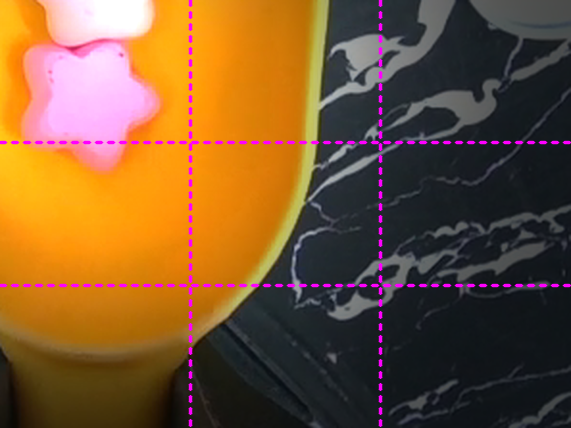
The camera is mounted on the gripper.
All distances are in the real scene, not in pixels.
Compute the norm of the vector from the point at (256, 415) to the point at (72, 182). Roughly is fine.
I get 2 inches.
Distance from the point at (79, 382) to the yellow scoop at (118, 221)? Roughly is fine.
They're about 1 inch apart.
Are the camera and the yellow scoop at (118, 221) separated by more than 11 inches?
No
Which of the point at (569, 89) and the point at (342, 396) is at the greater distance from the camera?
It's the point at (342, 396).
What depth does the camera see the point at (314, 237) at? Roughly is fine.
Maybe 14 inches.
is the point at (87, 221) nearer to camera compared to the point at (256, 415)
No
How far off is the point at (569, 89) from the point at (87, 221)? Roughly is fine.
About 10 inches apart.
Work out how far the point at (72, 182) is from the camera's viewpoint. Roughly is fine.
About 5 inches from the camera.
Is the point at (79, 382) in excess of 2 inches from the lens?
Yes
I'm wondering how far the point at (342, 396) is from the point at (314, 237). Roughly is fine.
It's about 4 inches.
